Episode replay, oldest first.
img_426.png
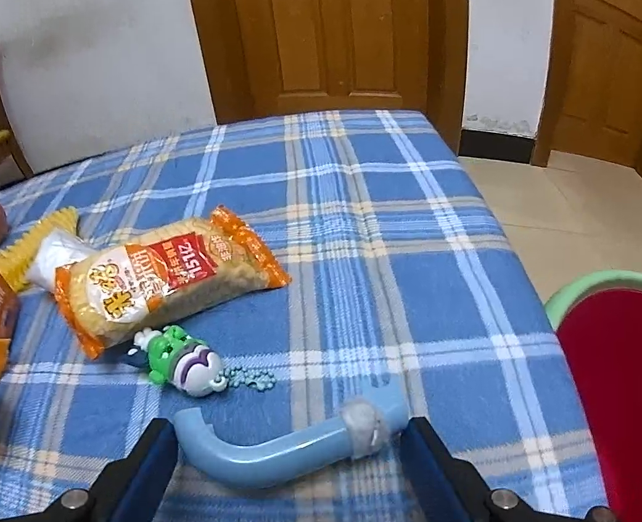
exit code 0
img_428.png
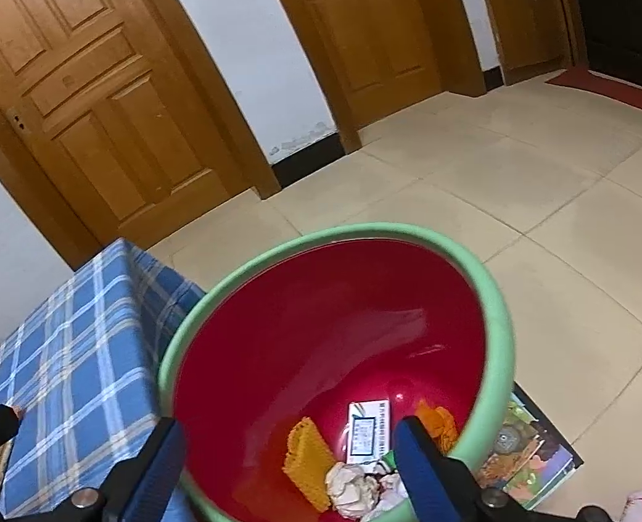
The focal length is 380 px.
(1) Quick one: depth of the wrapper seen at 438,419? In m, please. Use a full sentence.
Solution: The distance from the camera to the wrapper seen at 438,419 is 0.38 metres.
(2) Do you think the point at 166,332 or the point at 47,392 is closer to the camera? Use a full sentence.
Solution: For the point at 166,332 versus the point at 47,392, closer to the camera is the point at 47,392.
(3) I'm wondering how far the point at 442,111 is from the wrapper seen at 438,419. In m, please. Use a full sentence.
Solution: Measured point to point, the wrapper seen at 438,419 and the point at 442,111 are 1.82 metres apart.
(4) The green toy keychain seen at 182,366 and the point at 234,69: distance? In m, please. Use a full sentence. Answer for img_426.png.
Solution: From the green toy keychain seen at 182,366 to the point at 234,69 it is 1.56 metres.
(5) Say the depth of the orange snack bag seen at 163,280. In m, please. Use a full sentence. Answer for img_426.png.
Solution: The distance between the lens and the orange snack bag seen at 163,280 is 0.15 metres.
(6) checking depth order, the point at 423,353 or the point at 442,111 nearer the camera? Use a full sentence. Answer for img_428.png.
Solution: Between the point at 423,353 and the point at 442,111, the lens is nearest to the point at 423,353.
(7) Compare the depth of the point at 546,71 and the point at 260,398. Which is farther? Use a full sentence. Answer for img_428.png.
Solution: From the camera's viewpoint, the farther of the point at 546,71 and the point at 260,398 is the point at 546,71.
